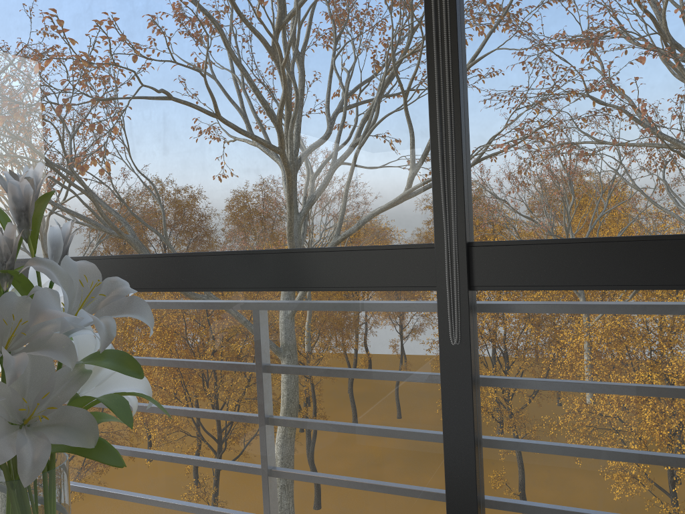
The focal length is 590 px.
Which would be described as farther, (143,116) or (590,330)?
(590,330)

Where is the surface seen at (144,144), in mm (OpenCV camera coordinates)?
(-1198, -647, 3595)

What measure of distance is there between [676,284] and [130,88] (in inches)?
129

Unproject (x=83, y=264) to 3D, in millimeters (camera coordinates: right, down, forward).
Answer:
(-457, 24, 1049)

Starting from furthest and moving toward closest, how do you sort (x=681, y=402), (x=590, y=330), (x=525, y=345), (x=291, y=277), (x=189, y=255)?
(x=525, y=345) > (x=590, y=330) > (x=681, y=402) > (x=189, y=255) > (x=291, y=277)

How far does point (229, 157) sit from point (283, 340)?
34.7 ft

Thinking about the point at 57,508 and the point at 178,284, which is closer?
the point at 57,508

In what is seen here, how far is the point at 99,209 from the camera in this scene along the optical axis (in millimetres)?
12408

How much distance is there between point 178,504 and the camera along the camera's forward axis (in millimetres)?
4782

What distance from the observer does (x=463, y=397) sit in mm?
1138

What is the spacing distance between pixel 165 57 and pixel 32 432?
9.95ft

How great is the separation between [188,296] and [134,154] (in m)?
9.96

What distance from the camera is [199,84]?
341 cm

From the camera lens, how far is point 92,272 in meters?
1.04

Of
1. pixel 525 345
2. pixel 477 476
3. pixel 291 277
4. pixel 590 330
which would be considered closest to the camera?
pixel 477 476

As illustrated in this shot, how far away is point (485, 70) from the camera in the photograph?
2984mm

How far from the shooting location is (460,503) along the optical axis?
1151mm

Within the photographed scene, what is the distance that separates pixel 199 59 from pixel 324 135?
1116cm

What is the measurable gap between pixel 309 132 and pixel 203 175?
0.67 metres

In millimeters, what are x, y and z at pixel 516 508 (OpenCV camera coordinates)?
(1134, 1684, 3875)

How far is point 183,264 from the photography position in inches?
55.9

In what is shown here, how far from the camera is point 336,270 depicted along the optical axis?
1255mm

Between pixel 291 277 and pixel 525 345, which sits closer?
pixel 291 277
